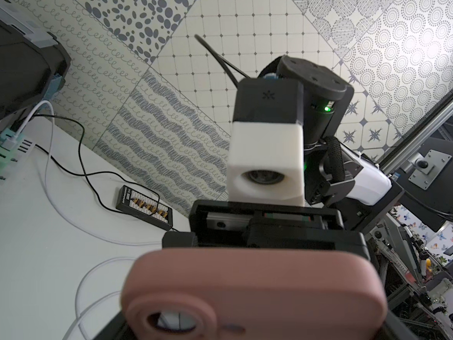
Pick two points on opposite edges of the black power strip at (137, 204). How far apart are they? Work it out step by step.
Real span: about 14.1 cm
Edge pixels: (118, 196), (172, 218)
Span in pixels = sqrt((172 - 118)^2 + (218 - 196)^2) = 58 px
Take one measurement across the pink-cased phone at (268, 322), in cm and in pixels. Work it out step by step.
Real span: about 6.9 cm
Edge pixels: (127, 322), (382, 322)
Span in pixels = 382 - 127 = 255 px
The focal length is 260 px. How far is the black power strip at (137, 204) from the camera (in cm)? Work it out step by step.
Depth = focal length * real span / span in pixels = 260 * 14.1 / 58 = 63.2 cm
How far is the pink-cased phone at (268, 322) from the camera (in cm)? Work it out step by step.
Depth = focal length * real span / span in pixels = 260 * 6.9 / 255 = 7.0 cm
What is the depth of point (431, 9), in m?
0.672
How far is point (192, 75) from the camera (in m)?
0.671
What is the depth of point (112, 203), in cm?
59.6
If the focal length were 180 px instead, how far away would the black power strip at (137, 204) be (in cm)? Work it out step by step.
Depth = focal length * real span / span in pixels = 180 * 14.1 / 58 = 43.8 cm
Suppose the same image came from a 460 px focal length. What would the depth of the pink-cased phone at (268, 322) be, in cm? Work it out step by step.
Depth = focal length * real span / span in pixels = 460 * 6.9 / 255 = 12.4 cm
